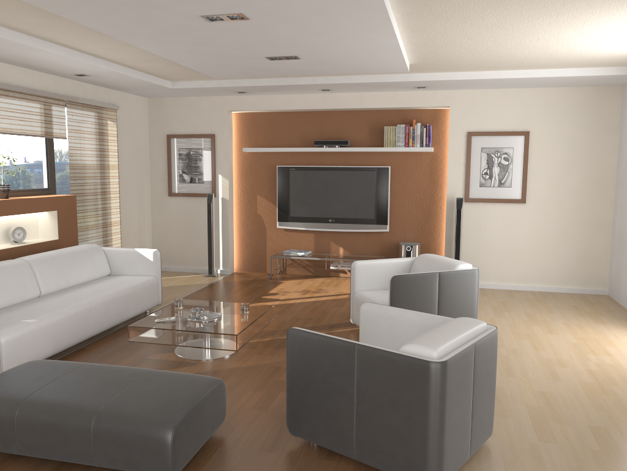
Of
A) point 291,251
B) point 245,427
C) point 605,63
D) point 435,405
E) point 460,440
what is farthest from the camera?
point 291,251

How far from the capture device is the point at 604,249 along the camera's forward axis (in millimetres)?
6646

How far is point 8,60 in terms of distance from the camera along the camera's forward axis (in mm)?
5130

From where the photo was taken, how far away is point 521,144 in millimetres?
6718

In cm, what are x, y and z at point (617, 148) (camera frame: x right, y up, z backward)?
(363, 103, -649)

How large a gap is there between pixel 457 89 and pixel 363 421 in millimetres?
5199

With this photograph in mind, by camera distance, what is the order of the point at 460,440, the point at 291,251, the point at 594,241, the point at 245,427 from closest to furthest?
the point at 460,440 < the point at 245,427 < the point at 594,241 < the point at 291,251

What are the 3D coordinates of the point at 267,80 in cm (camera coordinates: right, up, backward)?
(-55, 187, -656)

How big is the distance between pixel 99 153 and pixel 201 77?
62.6 inches

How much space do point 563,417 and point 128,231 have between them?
5.90 m

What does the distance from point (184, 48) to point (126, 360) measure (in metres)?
2.61

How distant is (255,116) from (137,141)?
1.69 m

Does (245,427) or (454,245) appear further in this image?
(454,245)

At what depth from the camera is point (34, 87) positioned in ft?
18.6

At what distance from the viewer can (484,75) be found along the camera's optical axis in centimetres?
599

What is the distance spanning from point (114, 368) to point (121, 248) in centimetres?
286

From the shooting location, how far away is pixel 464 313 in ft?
15.5

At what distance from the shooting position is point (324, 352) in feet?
9.21

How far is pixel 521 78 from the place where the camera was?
597 cm

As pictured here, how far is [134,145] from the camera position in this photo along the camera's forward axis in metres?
7.52

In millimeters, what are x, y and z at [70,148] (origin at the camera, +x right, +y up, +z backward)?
(-2780, 999, -6217)

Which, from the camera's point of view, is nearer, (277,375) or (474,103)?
(277,375)

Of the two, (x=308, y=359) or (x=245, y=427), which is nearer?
(x=308, y=359)
